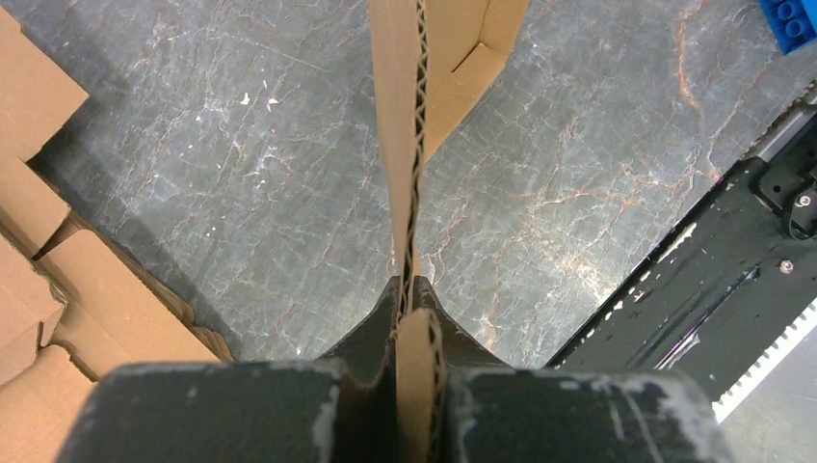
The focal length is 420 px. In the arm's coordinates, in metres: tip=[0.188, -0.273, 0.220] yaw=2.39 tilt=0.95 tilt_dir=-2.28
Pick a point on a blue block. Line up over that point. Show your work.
Blue block: at (795, 21)
Where the gripper would land: (426, 271)
Offset right in the picture: about 0.300 m
Offset up in the picture: about 0.198 m
Picture right, in the arm's axes = (cos(yaw), sin(yaw)) = (cos(2.39), sin(2.39)) = (-0.731, 0.683)
Picture up, in the arm's axes = (-sin(yaw), cos(yaw)) = (-0.683, -0.731)
Move = offset right * picture right + offset up * picture up = 0.300 * (-0.731, 0.683) + 0.198 * (-0.683, -0.731) = (-0.355, 0.060) m
Target = tip + move = (0.188, -0.273) + (-0.355, 0.060) = (-0.167, -0.213) m
Length of the move = sqrt((-0.355)^2 + 0.060^2) = 0.360 m
Lined up already (within 0.02 m)? 0.360 >= 0.02, so no
